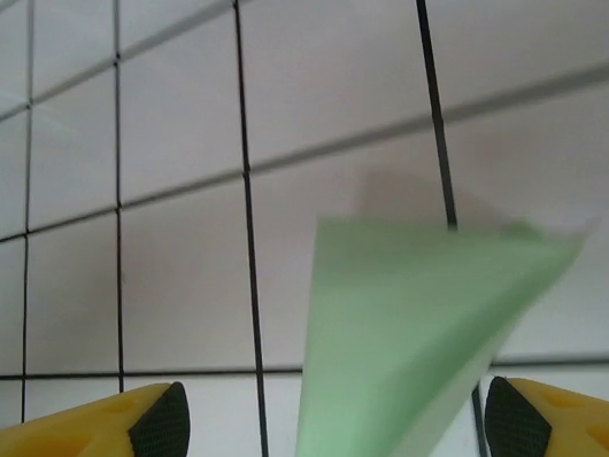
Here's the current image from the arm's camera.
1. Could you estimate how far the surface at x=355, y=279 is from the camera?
0.198 m
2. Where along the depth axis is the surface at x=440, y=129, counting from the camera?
0.186 m
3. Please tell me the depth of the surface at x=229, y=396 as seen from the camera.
0.225 m
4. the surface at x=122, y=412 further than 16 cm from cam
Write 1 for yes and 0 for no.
0
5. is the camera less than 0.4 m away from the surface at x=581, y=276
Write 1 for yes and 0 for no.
1
